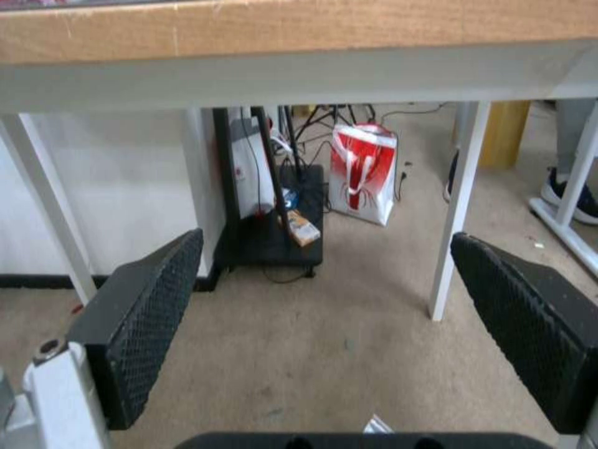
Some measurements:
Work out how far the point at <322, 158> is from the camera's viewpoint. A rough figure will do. Its depth is about 1.85 m.
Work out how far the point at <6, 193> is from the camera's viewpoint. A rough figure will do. Its depth is about 1.00 m.
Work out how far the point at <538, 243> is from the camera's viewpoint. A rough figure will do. Its depth is about 1.24 m.
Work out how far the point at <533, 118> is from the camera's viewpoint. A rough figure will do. Its depth is about 2.33 m.
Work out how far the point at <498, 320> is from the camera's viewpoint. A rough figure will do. Its depth is about 0.10 m.
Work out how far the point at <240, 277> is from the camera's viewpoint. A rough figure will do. Its depth is about 1.16 m.
